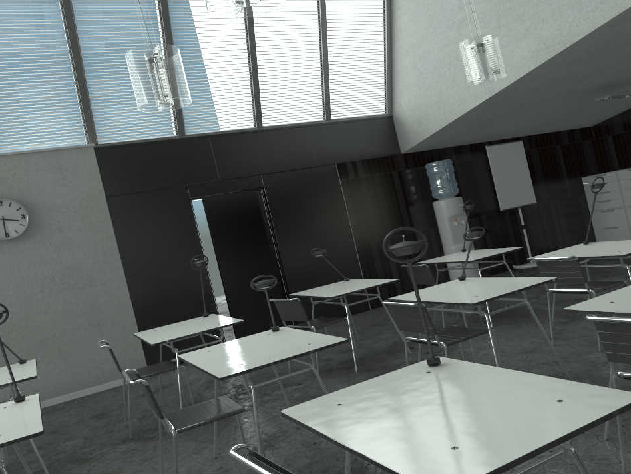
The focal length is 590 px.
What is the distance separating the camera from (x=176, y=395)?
534 cm

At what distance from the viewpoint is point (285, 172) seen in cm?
745

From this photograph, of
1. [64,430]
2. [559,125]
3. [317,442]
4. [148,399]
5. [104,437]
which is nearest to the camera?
[148,399]

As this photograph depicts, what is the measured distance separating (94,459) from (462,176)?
639 cm

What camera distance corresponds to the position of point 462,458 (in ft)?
4.65

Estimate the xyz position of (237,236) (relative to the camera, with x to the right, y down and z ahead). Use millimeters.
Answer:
(-922, -8, 6974)

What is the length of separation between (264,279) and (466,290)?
147 inches

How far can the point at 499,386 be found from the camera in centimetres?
186

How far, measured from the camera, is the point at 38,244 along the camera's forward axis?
5952 millimetres

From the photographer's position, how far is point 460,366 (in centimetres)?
216

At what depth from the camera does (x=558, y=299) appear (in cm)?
614

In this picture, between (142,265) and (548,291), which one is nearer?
(548,291)

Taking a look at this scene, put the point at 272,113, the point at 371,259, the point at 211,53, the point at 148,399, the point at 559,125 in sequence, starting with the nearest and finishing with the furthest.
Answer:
the point at 148,399
the point at 211,53
the point at 272,113
the point at 371,259
the point at 559,125

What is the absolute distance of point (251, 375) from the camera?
18.1 ft

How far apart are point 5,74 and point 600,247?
5.76m

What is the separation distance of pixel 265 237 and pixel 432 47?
10.3 ft

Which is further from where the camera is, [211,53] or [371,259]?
[371,259]

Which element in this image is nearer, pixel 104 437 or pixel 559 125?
pixel 104 437

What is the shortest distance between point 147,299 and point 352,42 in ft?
13.7

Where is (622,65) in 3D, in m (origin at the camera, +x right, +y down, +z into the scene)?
(3.55, -1.98, 6.76)

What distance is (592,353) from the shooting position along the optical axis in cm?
415

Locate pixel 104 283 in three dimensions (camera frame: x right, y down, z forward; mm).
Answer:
(-2200, 479, 6198)

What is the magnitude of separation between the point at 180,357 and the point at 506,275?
618 cm
